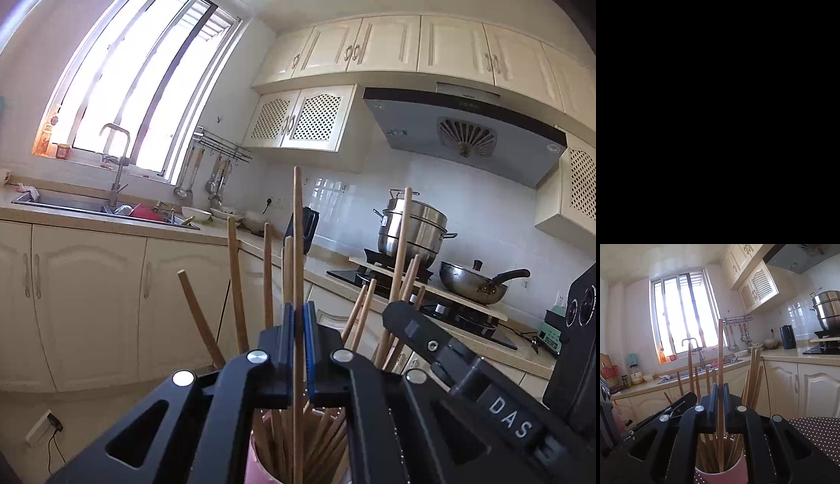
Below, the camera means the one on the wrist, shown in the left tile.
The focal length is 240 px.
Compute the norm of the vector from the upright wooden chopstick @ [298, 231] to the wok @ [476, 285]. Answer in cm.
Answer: 77.8 centimetres
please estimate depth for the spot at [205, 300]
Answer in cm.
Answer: 93.9 centimetres
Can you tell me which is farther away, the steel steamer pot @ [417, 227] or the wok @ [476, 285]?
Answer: the steel steamer pot
